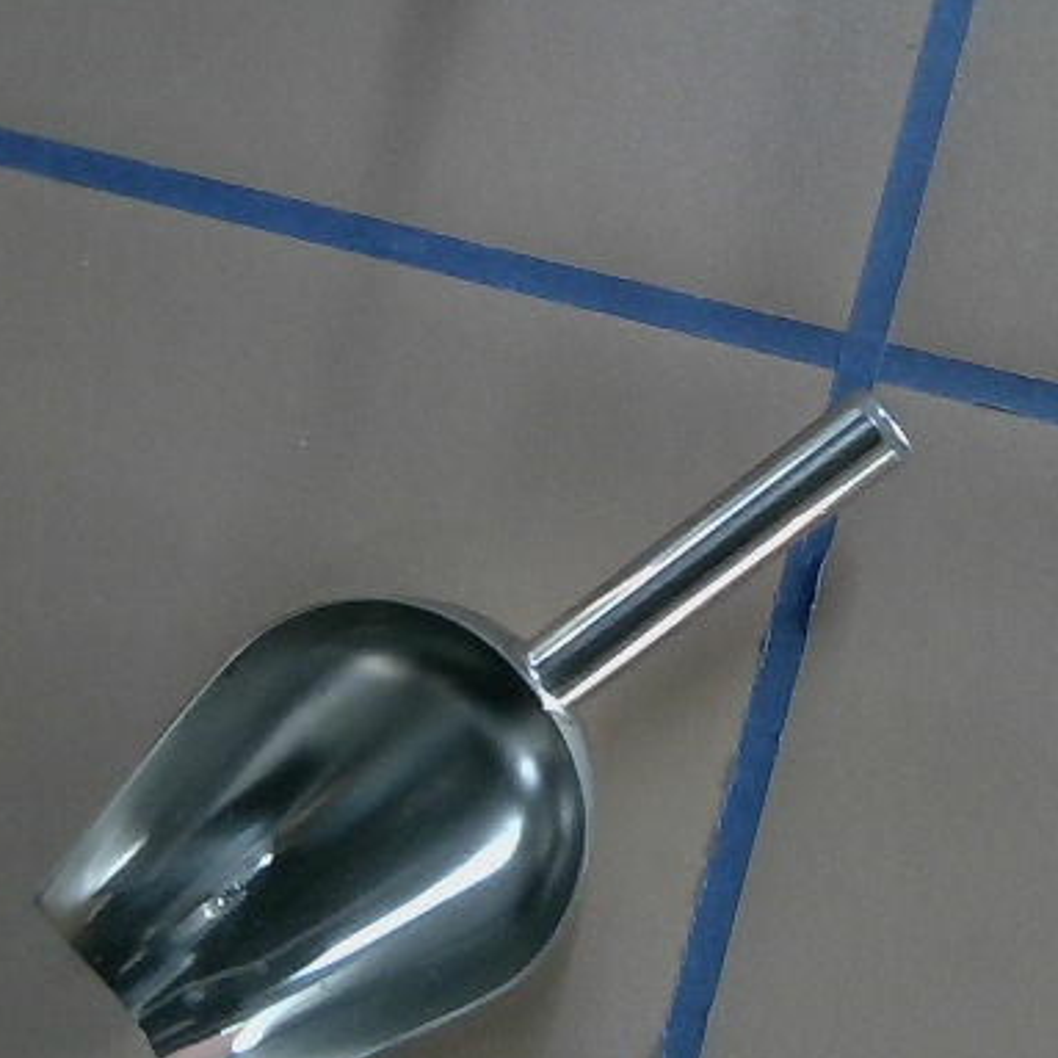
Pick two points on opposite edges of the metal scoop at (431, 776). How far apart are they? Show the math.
Real size ≈ 22.9 cm
Endpoints: (123, 1000), (902, 437)
Size in pixels = √((902 - 123)² + (1000 - 437)²) = 961 px
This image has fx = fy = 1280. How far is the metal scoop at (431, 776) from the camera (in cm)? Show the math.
Distance = focal length × real size / size in pixels = 1280 × 22.9 / 961 = 30.5 cm
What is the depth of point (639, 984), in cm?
32.2
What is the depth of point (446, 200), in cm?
33.3
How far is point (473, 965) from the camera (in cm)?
29.7
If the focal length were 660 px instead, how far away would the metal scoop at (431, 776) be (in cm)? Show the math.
Distance = focal length × real size / size in pixels = 660 × 22.9 / 961 = 15.7 cm
